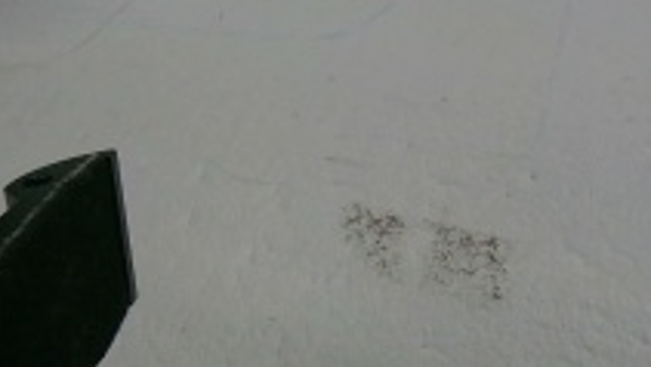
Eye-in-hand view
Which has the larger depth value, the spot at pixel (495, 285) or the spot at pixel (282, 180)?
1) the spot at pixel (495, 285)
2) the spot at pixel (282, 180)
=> 2)
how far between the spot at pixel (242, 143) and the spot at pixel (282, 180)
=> 2.5 cm
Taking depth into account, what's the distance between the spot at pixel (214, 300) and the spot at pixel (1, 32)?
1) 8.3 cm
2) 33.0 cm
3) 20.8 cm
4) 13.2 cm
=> 3)
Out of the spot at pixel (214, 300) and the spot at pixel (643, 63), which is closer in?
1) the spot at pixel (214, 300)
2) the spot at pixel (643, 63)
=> 1)
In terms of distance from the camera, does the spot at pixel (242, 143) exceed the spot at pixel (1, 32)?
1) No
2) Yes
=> 1)
